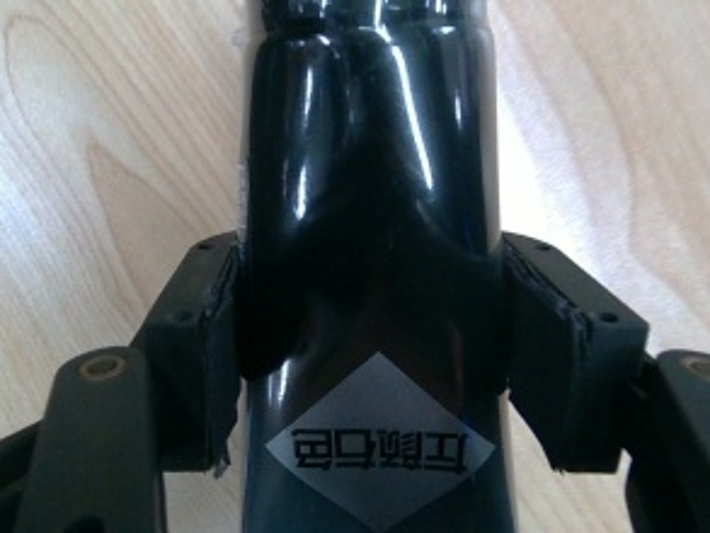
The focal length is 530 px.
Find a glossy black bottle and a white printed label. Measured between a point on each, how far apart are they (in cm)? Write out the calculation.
Glossy black bottle: at (369, 228), depth ≈ 8.0 cm
White printed label: at (376, 446), depth ≈ 8.0 cm
Gap in the image plane ≈ 3.3 cm
Depth gap = 8.0 - 8.0 = 0.0 cm
Straight-line distance = √(gap in the image plane² + depth gap²) = √(3.3² + 0.0²) = 3.3 cm
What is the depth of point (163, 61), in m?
0.149
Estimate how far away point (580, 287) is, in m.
0.079
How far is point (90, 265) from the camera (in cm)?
15.4
